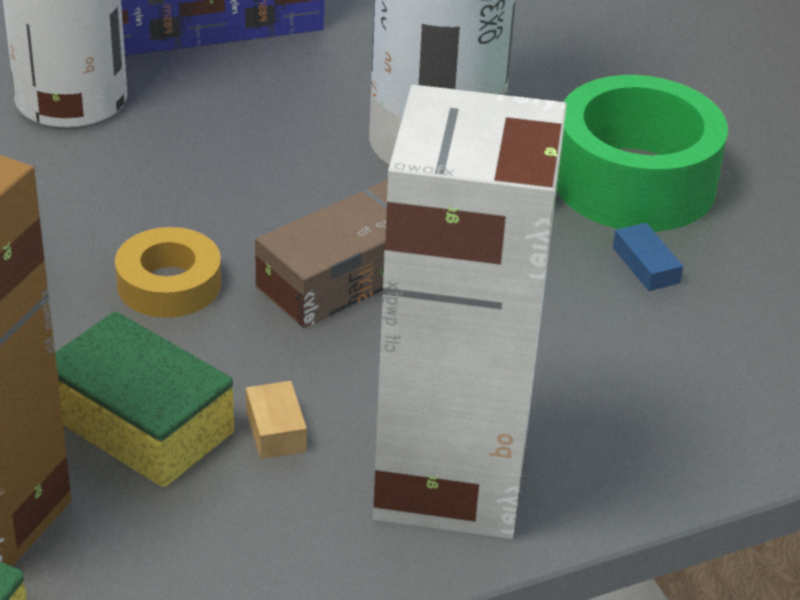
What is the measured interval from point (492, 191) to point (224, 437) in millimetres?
253

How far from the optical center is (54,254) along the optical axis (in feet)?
3.465

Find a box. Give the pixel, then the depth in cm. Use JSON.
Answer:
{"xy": [462, 305], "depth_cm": 80.2}

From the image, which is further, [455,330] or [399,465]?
[399,465]

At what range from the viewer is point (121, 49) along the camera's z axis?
1.150 m

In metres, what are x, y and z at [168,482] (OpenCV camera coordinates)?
(-0.119, 0.094, 0.910)

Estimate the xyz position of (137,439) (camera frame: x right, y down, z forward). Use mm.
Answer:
(-134, 71, 901)

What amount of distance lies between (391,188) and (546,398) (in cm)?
24.9

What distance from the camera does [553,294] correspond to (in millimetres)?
1046

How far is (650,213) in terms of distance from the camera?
108.8 cm

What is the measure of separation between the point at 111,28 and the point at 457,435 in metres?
0.420

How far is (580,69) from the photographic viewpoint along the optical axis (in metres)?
1.239

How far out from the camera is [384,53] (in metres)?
1.096

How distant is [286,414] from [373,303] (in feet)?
0.407

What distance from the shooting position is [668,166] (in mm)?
1069

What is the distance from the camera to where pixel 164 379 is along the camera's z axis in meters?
0.917

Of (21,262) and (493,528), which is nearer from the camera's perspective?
(21,262)

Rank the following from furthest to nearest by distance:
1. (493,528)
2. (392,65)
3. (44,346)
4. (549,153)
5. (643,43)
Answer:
(643,43), (392,65), (493,528), (44,346), (549,153)
